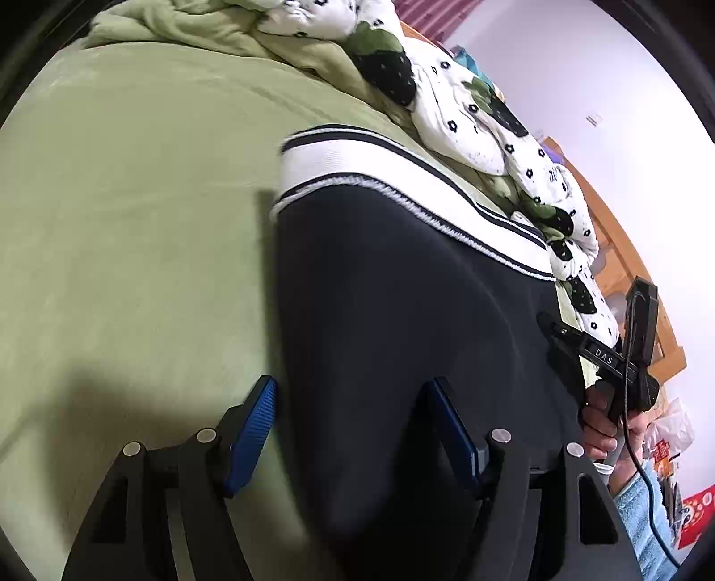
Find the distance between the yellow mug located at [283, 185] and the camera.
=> This photo doesn't show any yellow mug.
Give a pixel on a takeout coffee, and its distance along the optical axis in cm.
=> I can't spot any takeout coffee.
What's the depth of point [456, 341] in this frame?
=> 14.3 cm.
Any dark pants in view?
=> Yes.
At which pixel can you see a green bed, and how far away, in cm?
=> [134, 224], 10.1 cm
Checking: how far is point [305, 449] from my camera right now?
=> 9.6 cm.
